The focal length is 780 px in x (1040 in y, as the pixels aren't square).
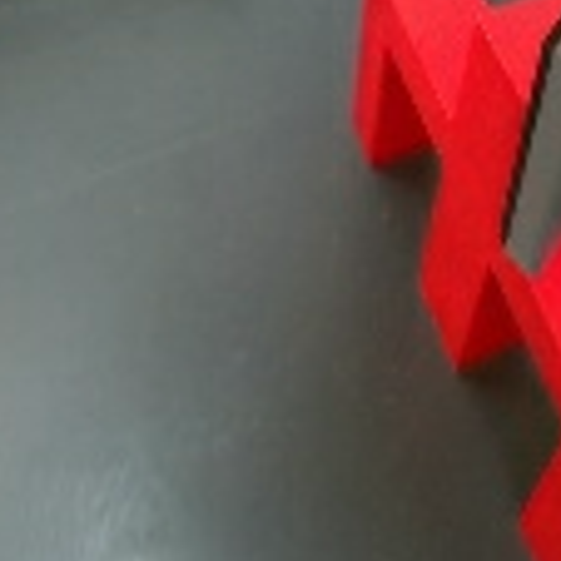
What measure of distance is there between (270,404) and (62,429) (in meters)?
0.07

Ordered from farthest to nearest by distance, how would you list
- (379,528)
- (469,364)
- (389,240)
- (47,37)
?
(47,37) → (389,240) → (469,364) → (379,528)

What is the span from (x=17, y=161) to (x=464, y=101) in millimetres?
179

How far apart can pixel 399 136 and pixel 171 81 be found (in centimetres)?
9.8

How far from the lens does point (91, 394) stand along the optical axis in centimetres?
26.7

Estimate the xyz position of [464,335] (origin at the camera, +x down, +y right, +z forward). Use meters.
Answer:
(0.013, 0.061, 0.257)

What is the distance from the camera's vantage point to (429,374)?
0.890 feet

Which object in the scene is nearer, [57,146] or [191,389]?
[191,389]

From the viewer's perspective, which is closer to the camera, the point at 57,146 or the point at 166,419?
the point at 166,419

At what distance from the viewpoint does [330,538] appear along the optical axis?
248mm

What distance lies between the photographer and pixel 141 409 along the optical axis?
26.5cm

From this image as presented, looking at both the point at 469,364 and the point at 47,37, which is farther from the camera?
the point at 47,37

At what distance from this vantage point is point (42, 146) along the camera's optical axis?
0.31m

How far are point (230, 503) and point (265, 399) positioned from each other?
0.096 ft

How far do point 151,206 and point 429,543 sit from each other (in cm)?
13.8

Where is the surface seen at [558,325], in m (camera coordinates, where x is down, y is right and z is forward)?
(0.009, 0.073, 0.202)

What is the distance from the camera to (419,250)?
0.29m

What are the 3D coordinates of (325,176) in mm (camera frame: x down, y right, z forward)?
(-31, 18, 306)

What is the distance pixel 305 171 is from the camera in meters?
0.31

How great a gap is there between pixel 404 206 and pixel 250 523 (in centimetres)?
11.1

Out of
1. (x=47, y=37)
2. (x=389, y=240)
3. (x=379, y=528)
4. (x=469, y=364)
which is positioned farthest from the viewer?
(x=47, y=37)

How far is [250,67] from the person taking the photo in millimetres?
329

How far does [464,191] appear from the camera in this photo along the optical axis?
0.23m
